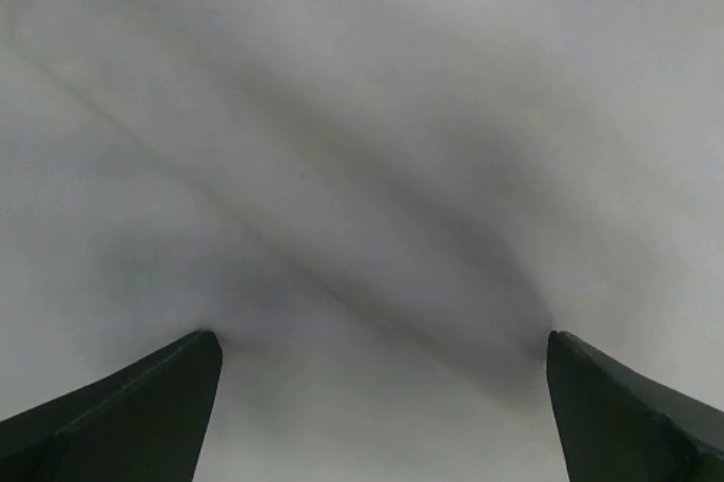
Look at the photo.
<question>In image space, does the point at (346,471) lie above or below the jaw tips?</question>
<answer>below</answer>
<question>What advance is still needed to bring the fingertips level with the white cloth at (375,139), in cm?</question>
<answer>around 2.9 centimeters</answer>
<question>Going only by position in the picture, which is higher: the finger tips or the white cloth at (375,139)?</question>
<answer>the white cloth at (375,139)</answer>
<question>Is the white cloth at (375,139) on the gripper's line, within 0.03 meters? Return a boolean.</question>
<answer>false</answer>
